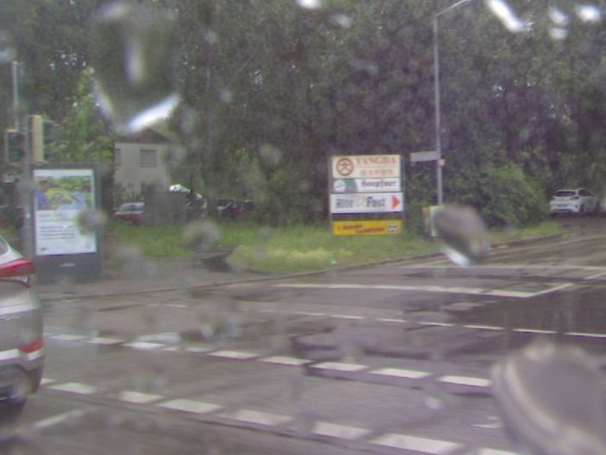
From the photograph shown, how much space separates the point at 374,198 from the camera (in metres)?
25.7

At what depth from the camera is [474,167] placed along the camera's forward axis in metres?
30.4

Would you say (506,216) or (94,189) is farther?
(506,216)

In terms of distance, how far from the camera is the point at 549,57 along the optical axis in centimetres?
3936

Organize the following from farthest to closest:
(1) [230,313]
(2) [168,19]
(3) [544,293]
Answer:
1. (2) [168,19]
2. (3) [544,293]
3. (1) [230,313]

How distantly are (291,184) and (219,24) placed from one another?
6934mm

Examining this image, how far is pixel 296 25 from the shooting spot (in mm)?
38659

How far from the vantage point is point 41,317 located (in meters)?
5.51

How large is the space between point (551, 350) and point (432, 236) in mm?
15832

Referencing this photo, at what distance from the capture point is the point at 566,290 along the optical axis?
13639 millimetres

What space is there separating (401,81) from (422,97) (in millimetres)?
1644

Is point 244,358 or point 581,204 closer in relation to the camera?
point 244,358

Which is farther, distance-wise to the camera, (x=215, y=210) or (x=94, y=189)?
(x=215, y=210)

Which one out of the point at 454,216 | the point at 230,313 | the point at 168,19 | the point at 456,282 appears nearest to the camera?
the point at 230,313

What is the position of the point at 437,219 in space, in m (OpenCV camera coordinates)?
(3.94, -0.21, 24.53)

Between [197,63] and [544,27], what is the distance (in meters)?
16.8

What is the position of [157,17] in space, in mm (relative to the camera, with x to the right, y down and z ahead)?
(-5280, -7481, 32611)

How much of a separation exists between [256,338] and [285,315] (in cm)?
201

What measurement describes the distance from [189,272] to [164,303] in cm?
546

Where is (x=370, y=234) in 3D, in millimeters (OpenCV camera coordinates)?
(2071, 199, 25865)

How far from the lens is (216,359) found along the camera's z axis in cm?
870

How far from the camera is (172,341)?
10031 mm

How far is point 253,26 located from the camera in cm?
3762
